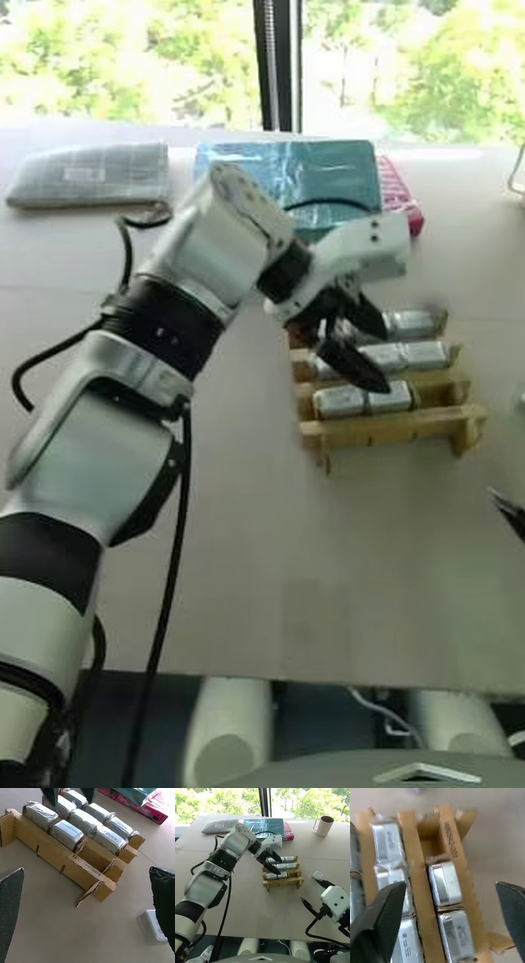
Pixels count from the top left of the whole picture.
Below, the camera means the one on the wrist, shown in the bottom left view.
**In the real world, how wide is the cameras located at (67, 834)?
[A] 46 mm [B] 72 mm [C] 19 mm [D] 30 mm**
D

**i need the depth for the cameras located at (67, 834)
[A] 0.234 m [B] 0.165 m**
A

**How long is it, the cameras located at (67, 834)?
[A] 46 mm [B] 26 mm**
A

